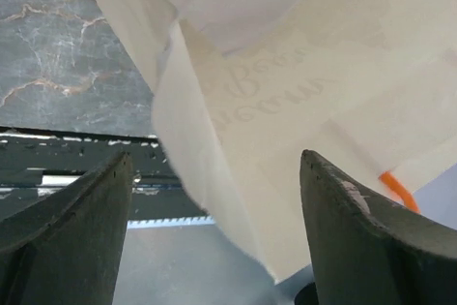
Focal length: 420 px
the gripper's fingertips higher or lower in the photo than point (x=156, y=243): higher
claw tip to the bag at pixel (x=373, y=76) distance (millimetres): 112
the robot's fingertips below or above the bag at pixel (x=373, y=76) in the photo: below
